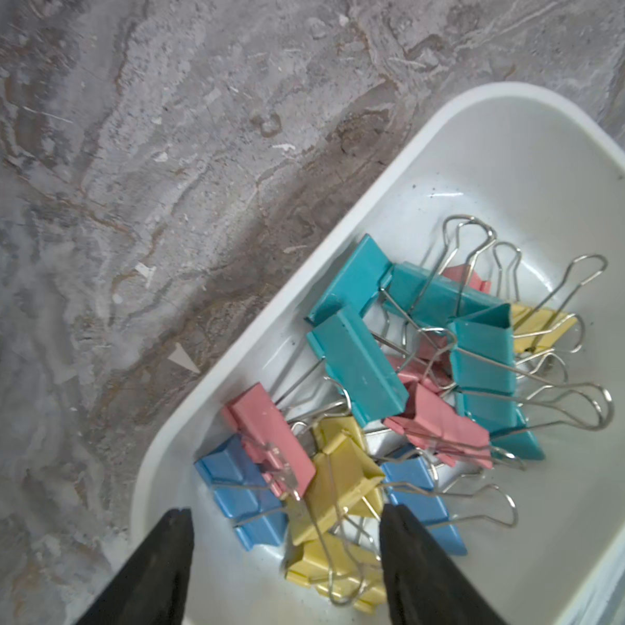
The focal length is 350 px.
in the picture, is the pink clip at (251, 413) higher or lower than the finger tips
Higher
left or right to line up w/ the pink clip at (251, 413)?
Left
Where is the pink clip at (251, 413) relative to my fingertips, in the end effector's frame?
1.6 centimeters left / 2.4 centimeters down / 6.7 centimeters forward
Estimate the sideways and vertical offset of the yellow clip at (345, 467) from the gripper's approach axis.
2.9 centimeters right / 5.1 centimeters down
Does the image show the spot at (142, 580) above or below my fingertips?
Below
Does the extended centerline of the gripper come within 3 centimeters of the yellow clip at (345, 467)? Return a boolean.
False
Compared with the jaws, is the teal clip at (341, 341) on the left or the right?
Right
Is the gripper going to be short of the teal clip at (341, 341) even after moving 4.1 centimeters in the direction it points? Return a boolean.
True
